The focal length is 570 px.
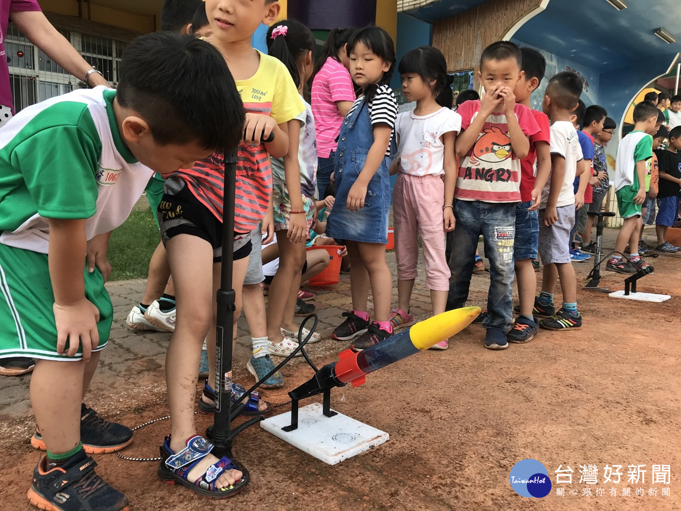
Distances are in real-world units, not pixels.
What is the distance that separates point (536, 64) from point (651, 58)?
36.8 feet

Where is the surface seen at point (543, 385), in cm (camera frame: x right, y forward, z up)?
(100, 279, -64)

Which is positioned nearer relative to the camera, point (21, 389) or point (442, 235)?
point (21, 389)

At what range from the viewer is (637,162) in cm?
679

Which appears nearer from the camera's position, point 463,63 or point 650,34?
point 463,63

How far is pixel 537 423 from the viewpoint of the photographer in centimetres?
235

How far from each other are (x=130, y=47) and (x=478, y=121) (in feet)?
7.64

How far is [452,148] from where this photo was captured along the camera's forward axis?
3.56 m

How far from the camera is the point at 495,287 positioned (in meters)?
3.60

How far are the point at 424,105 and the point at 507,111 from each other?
533 mm

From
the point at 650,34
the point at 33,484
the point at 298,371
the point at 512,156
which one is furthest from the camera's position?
the point at 650,34

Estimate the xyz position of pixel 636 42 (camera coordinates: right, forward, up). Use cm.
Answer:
(629, 1207, 453)

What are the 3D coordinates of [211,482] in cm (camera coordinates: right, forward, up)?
(-39, 174, -69)

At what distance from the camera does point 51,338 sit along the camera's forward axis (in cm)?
156

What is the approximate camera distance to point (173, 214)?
6.35ft

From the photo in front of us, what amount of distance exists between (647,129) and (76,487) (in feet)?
24.0

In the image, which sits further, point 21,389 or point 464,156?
point 464,156

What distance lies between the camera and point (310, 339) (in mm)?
3506

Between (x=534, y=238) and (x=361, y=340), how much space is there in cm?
143

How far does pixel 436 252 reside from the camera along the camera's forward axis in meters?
3.57

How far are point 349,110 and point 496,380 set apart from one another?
1.86 meters

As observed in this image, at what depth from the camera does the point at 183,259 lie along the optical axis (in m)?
1.85

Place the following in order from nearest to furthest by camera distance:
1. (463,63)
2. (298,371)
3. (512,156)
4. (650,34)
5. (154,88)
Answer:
(154,88) < (298,371) < (512,156) < (463,63) < (650,34)
